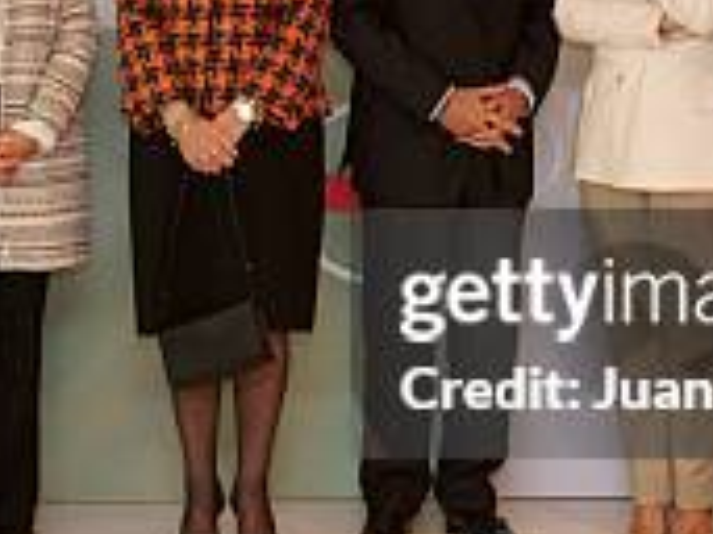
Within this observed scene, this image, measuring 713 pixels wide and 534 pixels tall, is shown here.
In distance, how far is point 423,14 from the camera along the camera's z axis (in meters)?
6.38

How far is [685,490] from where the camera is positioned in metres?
6.59

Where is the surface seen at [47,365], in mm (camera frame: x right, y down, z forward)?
(-769, 246, 7236)

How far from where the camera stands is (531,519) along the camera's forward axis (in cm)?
705

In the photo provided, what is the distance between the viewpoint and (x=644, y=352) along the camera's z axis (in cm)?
656

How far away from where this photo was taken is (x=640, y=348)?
657cm

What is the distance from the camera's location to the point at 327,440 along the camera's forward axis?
7.29 metres

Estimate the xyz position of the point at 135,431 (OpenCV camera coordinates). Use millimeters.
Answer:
(-552, 412, 7270)

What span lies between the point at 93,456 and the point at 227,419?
347 millimetres

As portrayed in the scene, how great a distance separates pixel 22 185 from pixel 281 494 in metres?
1.39

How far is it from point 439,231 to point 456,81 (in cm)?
37

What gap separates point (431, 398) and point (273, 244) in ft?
2.60

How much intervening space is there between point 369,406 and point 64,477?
79 centimetres

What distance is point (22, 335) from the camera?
20.9 feet

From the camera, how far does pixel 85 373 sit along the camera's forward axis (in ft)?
23.8

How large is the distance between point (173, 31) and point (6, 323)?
0.74 metres

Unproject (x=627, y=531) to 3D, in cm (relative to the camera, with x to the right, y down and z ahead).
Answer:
(63, 61, 686)

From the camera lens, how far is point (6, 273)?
630 centimetres
